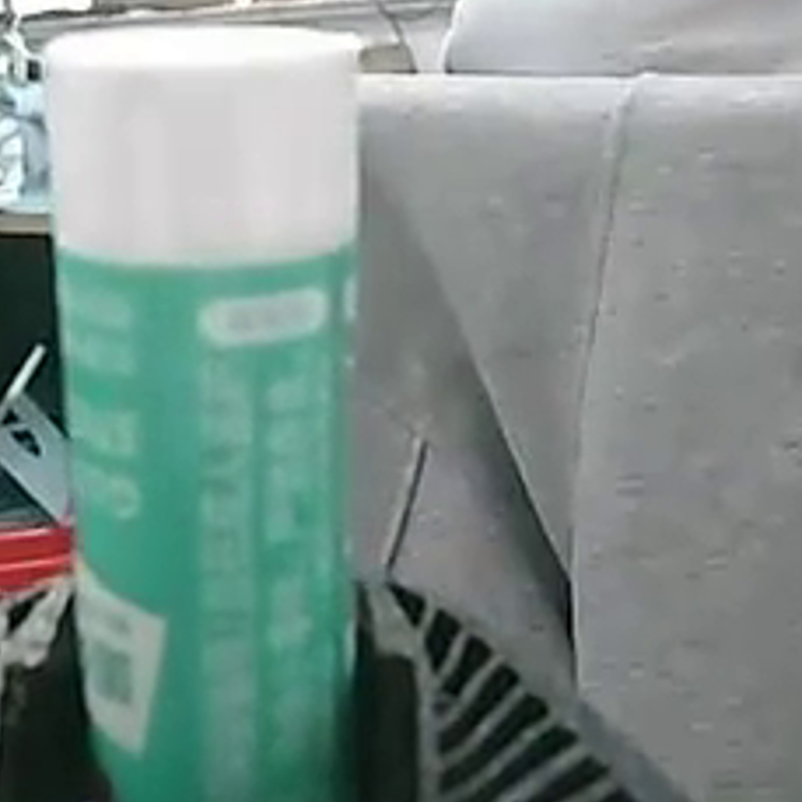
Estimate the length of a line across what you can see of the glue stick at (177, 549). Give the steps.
Actual size ≈ 1.9 cm
Edge pixels: (78, 549), (344, 549)
Size in the image = 344 - 78 = 266 px
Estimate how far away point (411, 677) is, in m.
0.116
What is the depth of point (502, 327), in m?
0.543
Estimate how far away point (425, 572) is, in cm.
57.9
